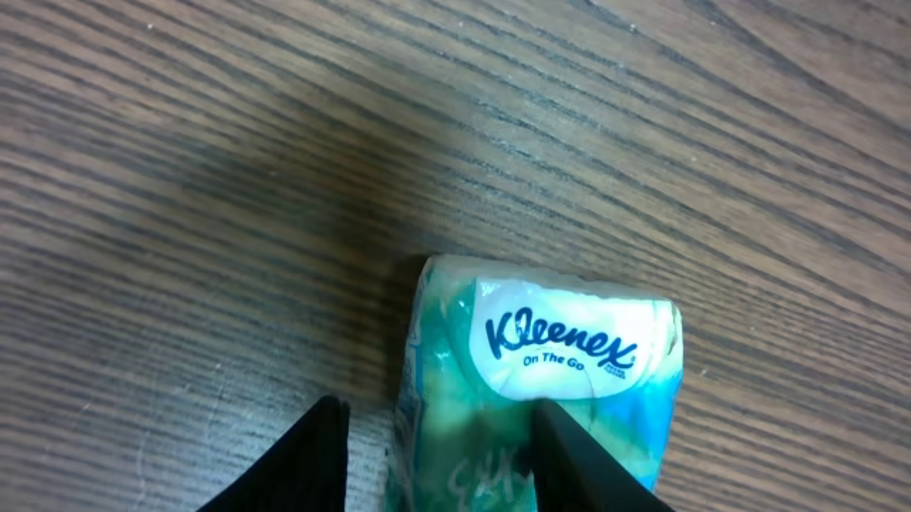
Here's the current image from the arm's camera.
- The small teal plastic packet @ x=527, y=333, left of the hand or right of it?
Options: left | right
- right
